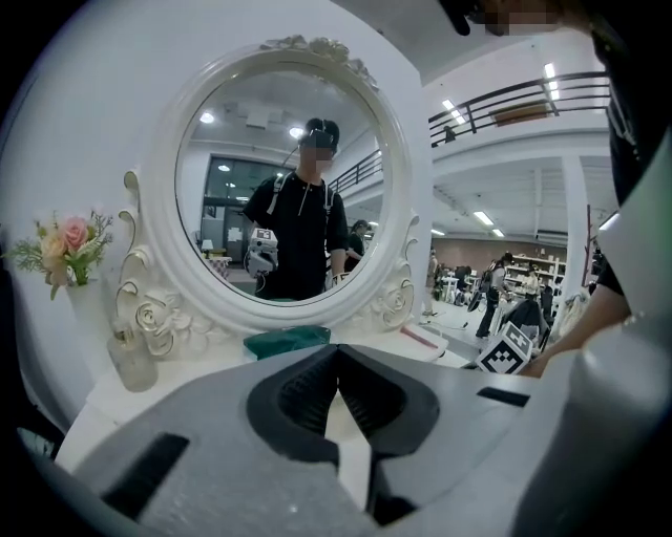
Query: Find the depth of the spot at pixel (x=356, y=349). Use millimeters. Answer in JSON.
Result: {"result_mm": 98}
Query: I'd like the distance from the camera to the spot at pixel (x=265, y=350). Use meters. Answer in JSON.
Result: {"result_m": 0.200}
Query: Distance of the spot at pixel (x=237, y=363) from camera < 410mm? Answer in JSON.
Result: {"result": true}
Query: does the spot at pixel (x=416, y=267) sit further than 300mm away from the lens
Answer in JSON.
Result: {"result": true}
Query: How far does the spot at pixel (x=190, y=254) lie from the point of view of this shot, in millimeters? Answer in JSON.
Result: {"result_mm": 196}
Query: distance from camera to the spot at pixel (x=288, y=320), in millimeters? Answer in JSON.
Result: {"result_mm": 262}
